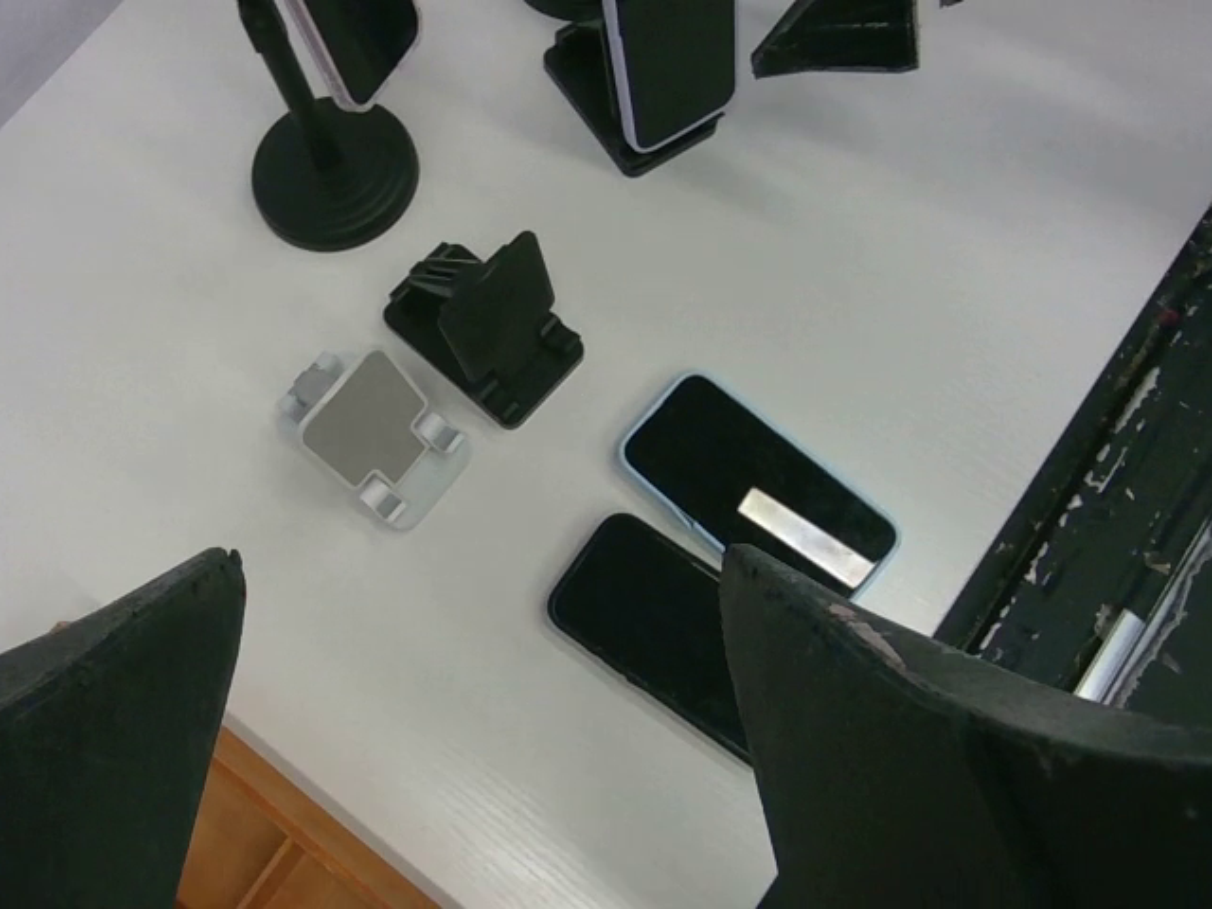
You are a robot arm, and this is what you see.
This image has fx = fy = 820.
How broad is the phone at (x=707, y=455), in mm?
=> About 74 mm.
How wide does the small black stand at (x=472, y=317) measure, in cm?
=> Close to 10.5 cm.
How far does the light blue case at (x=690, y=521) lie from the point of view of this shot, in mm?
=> 453 mm or so.
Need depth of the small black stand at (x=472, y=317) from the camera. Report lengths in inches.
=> 16.5 in or so.
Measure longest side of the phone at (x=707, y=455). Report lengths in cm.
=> I'd say 14.8 cm.
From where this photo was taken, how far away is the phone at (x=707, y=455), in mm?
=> Roughly 462 mm from the viewpoint.
